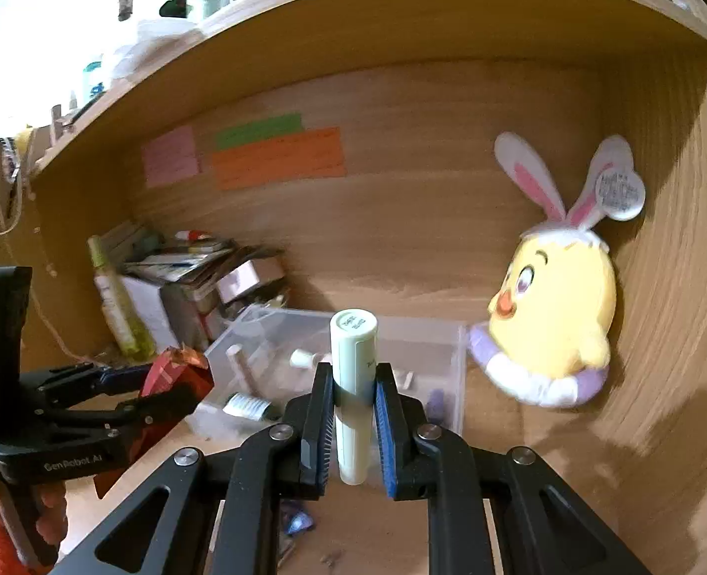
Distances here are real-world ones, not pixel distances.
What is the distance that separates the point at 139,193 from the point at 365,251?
1.527ft

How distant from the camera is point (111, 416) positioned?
114 mm

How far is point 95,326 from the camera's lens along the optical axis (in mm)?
433

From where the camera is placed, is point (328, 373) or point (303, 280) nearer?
point (328, 373)

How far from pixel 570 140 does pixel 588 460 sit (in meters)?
0.341

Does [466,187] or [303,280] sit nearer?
[466,187]

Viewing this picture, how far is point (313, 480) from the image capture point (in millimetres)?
62

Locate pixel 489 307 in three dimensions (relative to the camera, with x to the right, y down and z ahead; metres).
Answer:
(0.176, 0.025, 0.369)

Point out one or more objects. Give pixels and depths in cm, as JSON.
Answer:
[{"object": "pale green tube", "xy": [353, 391], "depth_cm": 10.6}]

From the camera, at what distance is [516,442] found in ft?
0.789

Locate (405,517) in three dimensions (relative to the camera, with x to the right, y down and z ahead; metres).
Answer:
(0.043, 0.188, 0.197)

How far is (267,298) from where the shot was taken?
1.397ft

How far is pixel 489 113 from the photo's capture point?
278 mm

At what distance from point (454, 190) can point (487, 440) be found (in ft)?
0.907

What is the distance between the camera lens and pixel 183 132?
39.4cm

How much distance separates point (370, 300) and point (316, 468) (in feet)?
1.251

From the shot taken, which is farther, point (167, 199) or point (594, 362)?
point (167, 199)

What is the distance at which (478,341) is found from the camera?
0.275 m
